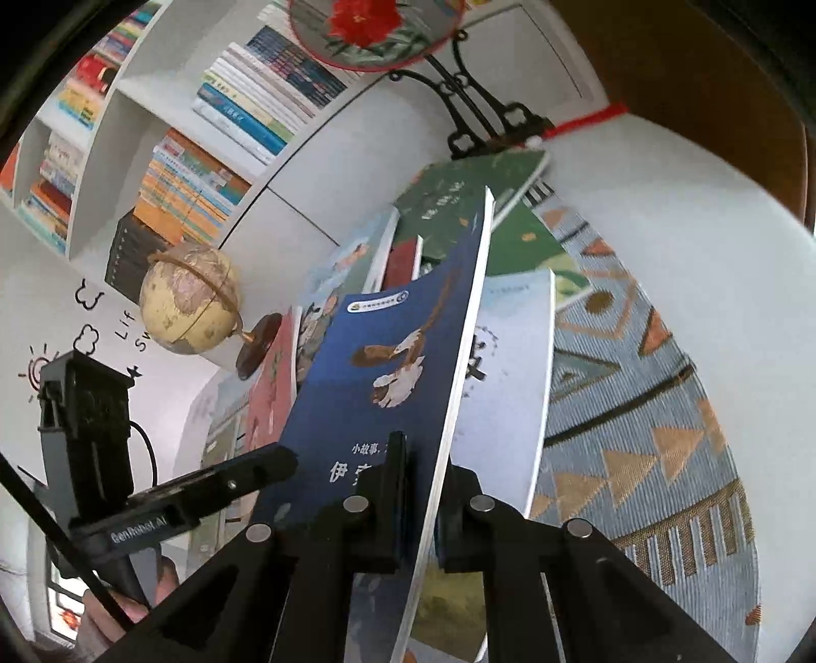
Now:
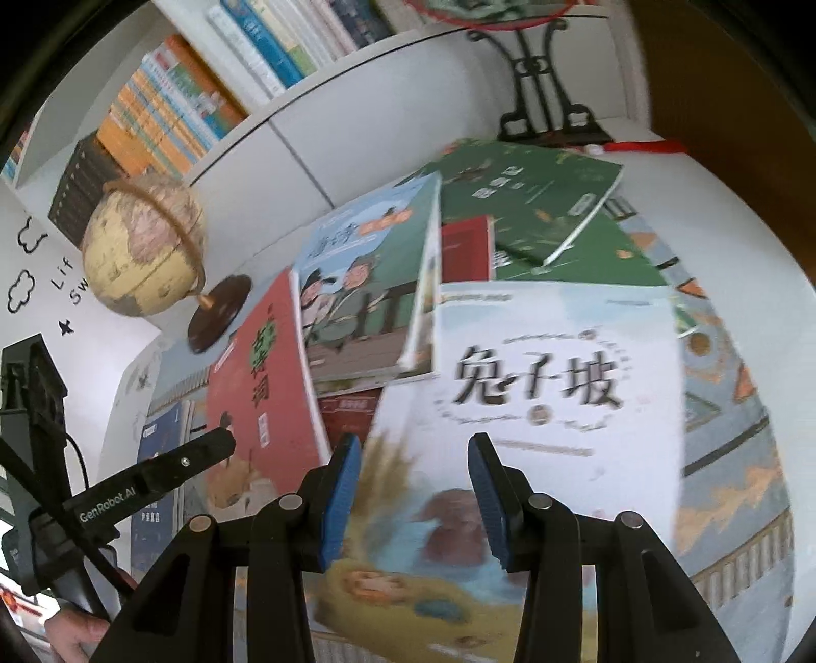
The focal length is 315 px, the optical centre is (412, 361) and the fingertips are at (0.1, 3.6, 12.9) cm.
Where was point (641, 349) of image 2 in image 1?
[511, 328]
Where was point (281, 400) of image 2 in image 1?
[280, 400]
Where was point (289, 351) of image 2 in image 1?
[287, 366]
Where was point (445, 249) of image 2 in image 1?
[387, 271]
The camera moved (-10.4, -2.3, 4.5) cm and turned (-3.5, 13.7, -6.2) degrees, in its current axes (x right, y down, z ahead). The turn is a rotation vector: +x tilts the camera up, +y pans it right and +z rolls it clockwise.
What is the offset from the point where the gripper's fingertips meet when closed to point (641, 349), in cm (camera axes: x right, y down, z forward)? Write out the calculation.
In image 1: (511, 328)
Lens distortion: too large to triangulate
Estimated depth ≈ 13.2 cm
Right of the camera ≈ 12.0 cm
Down from the camera ≈ -0.6 cm
Offset = (right, down, depth) − fingertips = (12.0, -0.6, 13.2) − (0.1, 3.6, 12.9) = (11.9, -4.2, 0.3) cm
Between the fingers? no
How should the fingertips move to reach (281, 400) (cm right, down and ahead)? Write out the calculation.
In image 1: (280, 400)
Lens distortion: small
With the camera's turn undone = (280, 400) rotated by (3.5, -13.7, 6.2) degrees = (177, 364)
Shift in x = 177 − 281 = -104 px
Pixels from centre = 177 − 412 = -235 px
Depth = (focal length × move right − pixels from centre × move ahead) ÷ shift = (315 × (-10.4) − (-235) × 4.5) ÷ (-104) = (-3276 − (-1057.5)) ÷ (-104) = -2218.5 ÷ (-104) = 21.3 cm
Right of the camera ≈ -9.5 cm
Down from the camera ≈ 2.8 cm
Offset = (right, down, depth) − fingertips = (-9.5, 2.8, 21.3) − (0.1, 3.6, 12.9) = (-9.6, -0.8, 8.4) cm
Between the fingers? no
